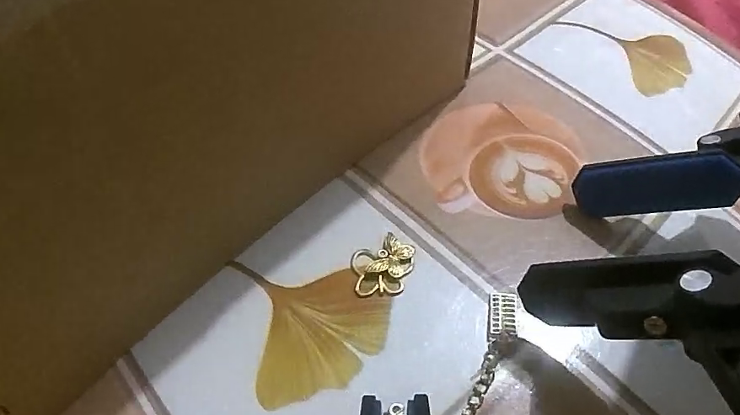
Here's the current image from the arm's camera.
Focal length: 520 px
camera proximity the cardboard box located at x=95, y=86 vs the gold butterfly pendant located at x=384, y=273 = cardboard box
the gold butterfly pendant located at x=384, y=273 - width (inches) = 0.7
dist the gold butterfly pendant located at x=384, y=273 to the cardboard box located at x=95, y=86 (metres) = 0.095
